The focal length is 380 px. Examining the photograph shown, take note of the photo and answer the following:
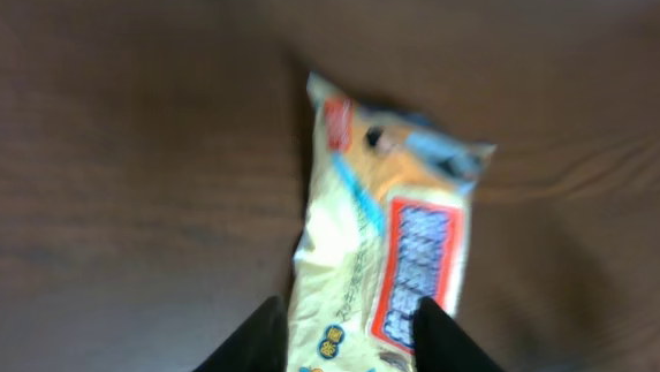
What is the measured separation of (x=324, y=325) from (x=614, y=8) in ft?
1.628

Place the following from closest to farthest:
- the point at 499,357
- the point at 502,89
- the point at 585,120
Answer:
the point at 499,357, the point at 502,89, the point at 585,120

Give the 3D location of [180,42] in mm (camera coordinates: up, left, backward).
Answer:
(94, 98, -248)

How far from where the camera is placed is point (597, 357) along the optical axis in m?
0.359

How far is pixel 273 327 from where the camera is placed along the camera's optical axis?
8.5 centimetres

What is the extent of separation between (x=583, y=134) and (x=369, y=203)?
30.2 centimetres

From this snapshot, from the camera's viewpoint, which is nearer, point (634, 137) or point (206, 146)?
point (206, 146)

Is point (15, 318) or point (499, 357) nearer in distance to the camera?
point (15, 318)

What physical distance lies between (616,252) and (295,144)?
367 millimetres

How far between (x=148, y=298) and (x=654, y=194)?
531mm

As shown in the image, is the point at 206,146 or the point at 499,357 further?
the point at 499,357

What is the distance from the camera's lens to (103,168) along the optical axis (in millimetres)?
225

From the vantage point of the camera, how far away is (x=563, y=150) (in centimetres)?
37.1

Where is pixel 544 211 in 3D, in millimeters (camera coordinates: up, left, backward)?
(-25, -208, -352)

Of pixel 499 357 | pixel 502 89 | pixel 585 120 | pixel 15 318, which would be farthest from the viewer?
pixel 585 120

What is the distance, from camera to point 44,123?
0.712 ft

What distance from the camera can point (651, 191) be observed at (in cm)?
41.9

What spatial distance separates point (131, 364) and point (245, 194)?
0.391 ft

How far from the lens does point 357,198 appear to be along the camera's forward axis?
8.98 inches

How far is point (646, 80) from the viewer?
438 mm

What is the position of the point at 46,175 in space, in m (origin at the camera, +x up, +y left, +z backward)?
(0.006, 0.159, -0.215)

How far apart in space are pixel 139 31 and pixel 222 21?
53 mm

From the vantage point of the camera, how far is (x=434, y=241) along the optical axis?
0.208 m
